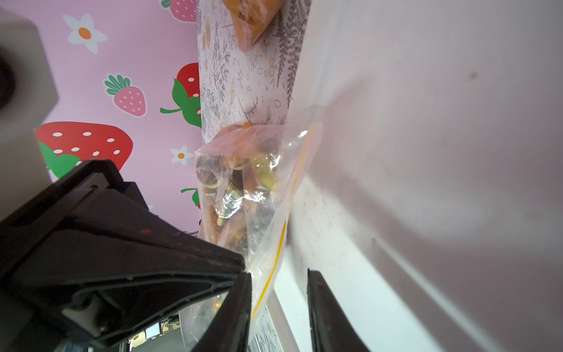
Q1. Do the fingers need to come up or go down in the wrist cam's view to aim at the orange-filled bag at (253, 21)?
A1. Camera frame says up.

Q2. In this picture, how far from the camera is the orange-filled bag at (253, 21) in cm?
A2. About 14.3 cm.

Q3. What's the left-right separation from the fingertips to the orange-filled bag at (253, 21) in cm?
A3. Best guess: 1.9 cm to the left.

